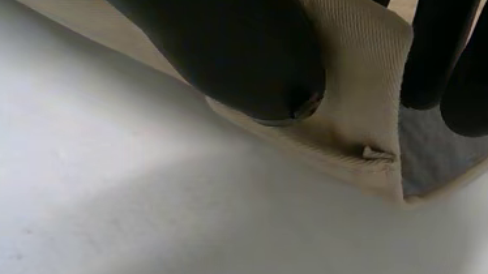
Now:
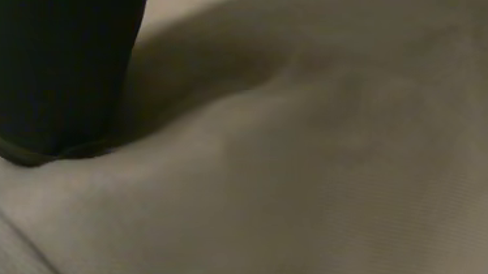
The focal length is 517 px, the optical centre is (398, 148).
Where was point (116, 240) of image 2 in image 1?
out of view
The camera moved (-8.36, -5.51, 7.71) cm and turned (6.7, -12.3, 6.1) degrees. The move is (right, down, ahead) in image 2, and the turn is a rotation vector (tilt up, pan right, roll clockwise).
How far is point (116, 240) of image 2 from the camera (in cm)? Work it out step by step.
Match in image 1: out of view, so can't triangulate
Depth ≈ 11.2 cm
